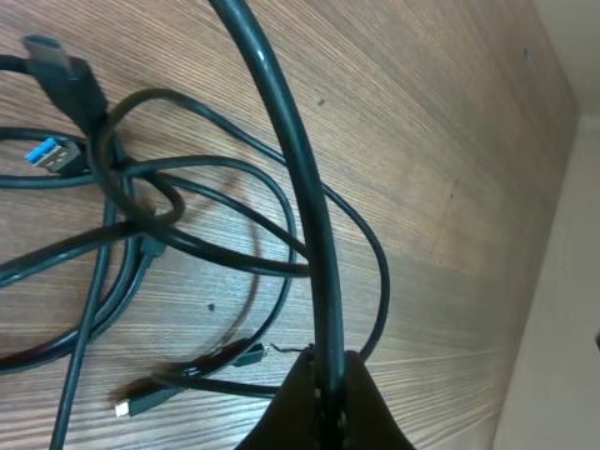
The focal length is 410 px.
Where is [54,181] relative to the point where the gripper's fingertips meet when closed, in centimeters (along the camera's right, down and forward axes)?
(-12.2, -5.4, 10.5)

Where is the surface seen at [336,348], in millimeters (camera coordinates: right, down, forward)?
(7, 24, 80)

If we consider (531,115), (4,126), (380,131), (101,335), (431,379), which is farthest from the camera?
(531,115)

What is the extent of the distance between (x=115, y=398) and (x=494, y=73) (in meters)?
0.52

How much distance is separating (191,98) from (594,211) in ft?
2.66

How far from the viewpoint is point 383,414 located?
0.208 feet

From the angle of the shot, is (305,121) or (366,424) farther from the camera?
(305,121)

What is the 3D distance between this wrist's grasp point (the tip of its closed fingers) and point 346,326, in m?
0.30

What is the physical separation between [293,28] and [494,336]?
60.9 centimetres

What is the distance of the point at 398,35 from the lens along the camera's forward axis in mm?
354

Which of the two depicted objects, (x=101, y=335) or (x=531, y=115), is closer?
(x=101, y=335)

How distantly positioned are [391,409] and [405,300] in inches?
5.37

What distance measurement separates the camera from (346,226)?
13.98 inches

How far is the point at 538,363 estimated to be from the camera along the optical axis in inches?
29.99

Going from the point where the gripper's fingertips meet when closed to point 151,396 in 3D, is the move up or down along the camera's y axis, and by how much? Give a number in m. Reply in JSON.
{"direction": "down", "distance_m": 0.070}

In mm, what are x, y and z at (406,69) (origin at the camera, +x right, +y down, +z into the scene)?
(100, -146, 371)

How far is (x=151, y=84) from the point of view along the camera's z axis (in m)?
0.22

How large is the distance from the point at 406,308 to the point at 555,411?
20.76 inches

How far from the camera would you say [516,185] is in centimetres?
61.1

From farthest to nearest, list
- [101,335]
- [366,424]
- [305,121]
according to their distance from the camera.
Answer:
1. [305,121]
2. [101,335]
3. [366,424]

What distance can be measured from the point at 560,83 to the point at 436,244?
0.44m

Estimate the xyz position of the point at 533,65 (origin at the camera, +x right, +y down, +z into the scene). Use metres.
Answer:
(0.345, -0.236, 0.569)

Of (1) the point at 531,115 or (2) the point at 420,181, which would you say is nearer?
(2) the point at 420,181

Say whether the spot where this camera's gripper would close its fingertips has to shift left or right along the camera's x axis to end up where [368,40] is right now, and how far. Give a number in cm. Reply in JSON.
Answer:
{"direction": "right", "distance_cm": 5.0}

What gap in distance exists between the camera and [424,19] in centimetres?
37.5

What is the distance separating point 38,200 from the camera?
0.20m

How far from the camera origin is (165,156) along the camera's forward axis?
0.24 m
